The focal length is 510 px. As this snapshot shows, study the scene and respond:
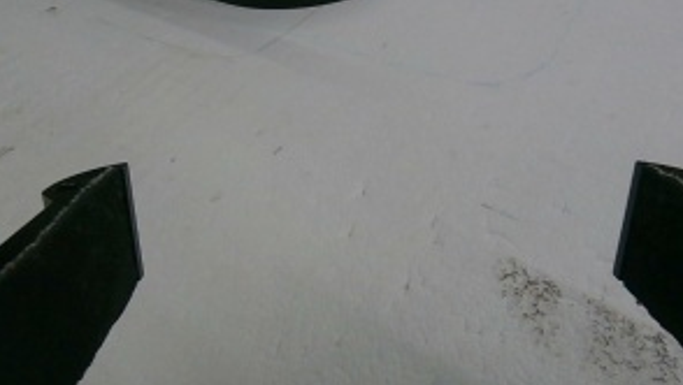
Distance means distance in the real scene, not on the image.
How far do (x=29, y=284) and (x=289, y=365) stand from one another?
97 mm

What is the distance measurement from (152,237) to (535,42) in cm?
20.0

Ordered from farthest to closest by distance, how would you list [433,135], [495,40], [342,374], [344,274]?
[495,40] → [433,135] → [344,274] → [342,374]

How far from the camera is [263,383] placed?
0.472 ft

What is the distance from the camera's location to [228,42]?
26.9cm

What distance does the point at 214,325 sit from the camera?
15.7cm

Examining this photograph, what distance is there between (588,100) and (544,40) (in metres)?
0.049

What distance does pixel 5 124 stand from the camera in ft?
0.763

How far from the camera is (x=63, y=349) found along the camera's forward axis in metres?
0.068

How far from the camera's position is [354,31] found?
10.54 inches

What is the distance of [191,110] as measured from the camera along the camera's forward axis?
23.1 centimetres

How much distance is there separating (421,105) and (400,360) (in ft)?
0.381

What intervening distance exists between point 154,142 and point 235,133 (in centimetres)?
3.6

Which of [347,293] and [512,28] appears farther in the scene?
[512,28]

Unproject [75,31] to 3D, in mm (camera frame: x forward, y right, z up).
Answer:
(292, -161, 98)

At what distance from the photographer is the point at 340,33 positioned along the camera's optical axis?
0.267 meters

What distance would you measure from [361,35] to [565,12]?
0.358ft

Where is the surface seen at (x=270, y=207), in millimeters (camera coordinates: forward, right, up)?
(188, -26, -5)

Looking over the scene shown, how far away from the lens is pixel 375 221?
18.0cm

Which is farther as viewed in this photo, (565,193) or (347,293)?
(565,193)

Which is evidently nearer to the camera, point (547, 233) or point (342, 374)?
point (342, 374)

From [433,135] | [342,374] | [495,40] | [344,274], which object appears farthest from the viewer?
[495,40]

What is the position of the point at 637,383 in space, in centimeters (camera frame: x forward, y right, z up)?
(13.8, 7.7, -5.0)
